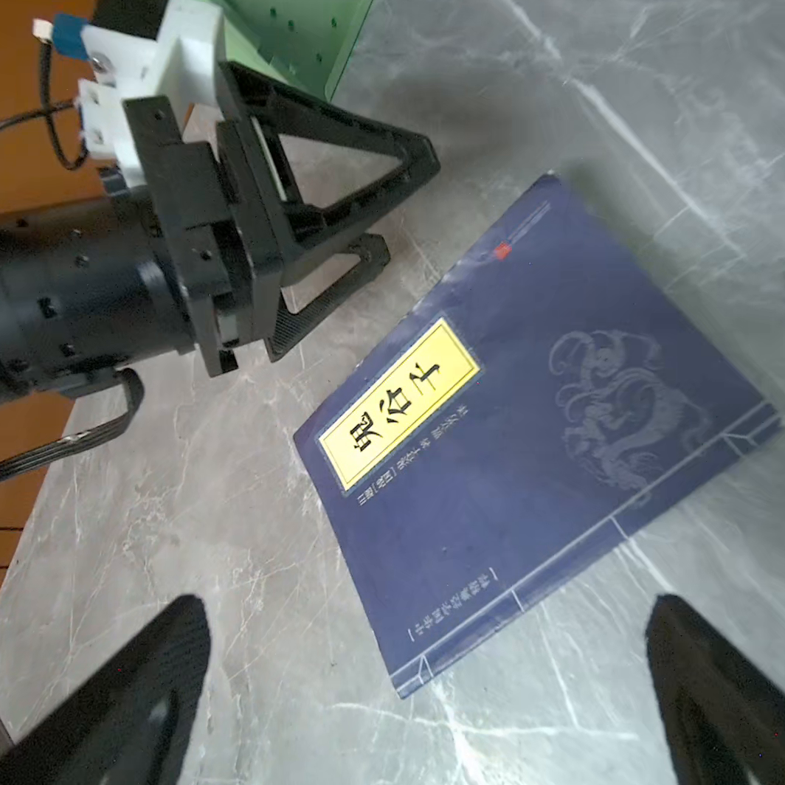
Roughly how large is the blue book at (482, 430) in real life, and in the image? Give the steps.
Physical size ~ 18.5 cm
Edges: (336, 535), (667, 300)
Size in the image = sqrt((667 - 336)**2 + (535 - 300)**2) = 406 px
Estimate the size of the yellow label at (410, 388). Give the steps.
Physical size ~ 9.1 cm
Edges: (330, 462), (461, 343)
Size in the image = sqrt((461 - 330)**2 + (462 - 343)**2) = 177 px
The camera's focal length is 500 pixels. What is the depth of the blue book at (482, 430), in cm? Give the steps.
Distance = focal length * physical size / size in the image = 500 * 18.5 / 406 = 22.8 cm
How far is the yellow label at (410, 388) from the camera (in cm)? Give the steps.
Distance = focal length * physical size / size in the image = 500 * 9.1 / 177 = 25.7 cm
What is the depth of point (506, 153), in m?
0.282
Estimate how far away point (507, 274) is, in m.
0.230
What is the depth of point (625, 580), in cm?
18.8
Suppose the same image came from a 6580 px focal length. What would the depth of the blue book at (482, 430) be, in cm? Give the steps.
Distance = focal length * physical size / size in the image = 6580 * 18.5 / 406 = 299.8 cm
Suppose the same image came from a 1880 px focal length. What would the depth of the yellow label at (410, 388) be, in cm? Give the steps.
Distance = focal length * physical size / size in the image = 1880 * 9.1 / 177 = 96.7 cm
